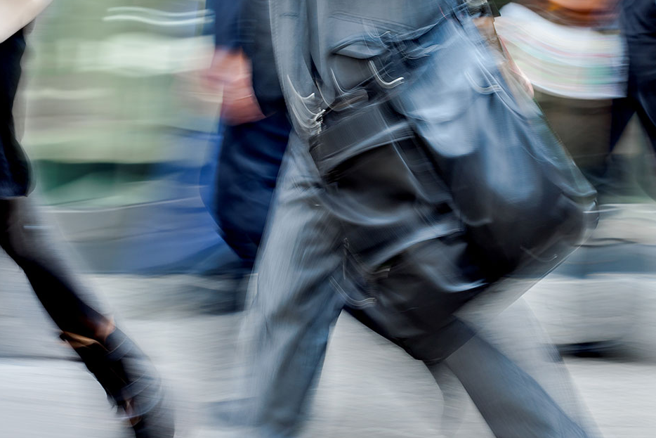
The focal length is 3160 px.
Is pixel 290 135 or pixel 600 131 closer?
pixel 290 135

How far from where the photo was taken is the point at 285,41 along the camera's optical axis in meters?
5.74

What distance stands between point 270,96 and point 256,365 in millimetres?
1441

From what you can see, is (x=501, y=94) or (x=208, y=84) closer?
(x=501, y=94)

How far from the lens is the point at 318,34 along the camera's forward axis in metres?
5.64

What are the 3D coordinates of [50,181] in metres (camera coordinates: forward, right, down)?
(13.34, -1.17, -0.16)

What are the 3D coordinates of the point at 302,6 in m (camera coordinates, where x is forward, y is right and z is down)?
(5.73, -0.05, -0.38)

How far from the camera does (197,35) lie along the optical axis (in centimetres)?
1235

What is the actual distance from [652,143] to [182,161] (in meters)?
1.40

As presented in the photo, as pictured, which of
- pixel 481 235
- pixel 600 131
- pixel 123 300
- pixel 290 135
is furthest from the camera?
pixel 123 300

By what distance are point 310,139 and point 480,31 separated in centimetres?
38

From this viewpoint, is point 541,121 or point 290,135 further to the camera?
point 290,135

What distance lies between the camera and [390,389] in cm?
880

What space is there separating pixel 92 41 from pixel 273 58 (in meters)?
6.55

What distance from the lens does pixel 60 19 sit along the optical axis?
13450mm

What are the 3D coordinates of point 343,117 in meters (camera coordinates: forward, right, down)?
(5.50, 0.03, -0.18)

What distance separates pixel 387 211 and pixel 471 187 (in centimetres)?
22

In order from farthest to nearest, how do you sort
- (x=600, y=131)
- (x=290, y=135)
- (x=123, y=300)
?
(x=123, y=300), (x=600, y=131), (x=290, y=135)

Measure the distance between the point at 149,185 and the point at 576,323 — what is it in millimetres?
3561

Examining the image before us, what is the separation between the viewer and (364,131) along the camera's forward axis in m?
5.45

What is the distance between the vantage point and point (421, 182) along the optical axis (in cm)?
538

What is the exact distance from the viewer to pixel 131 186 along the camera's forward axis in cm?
1351

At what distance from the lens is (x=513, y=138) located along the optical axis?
5.32 meters
